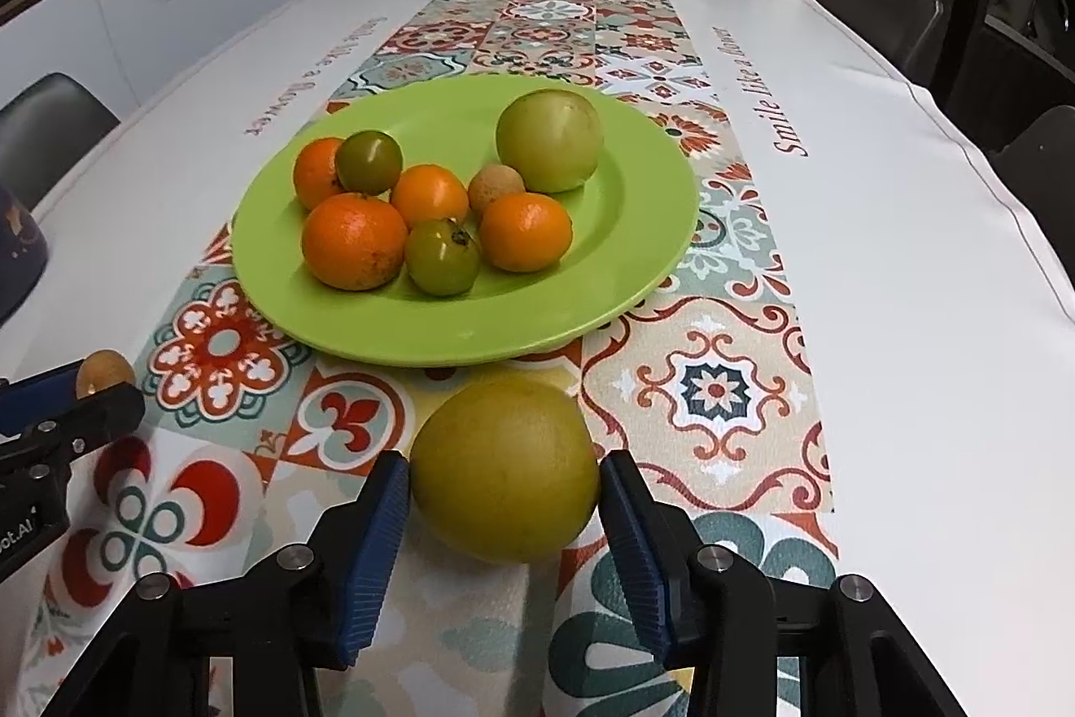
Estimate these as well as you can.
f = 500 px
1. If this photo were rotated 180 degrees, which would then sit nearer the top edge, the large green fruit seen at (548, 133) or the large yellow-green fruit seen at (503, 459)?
The large yellow-green fruit.
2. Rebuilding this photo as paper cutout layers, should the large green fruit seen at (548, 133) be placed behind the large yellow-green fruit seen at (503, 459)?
Yes.
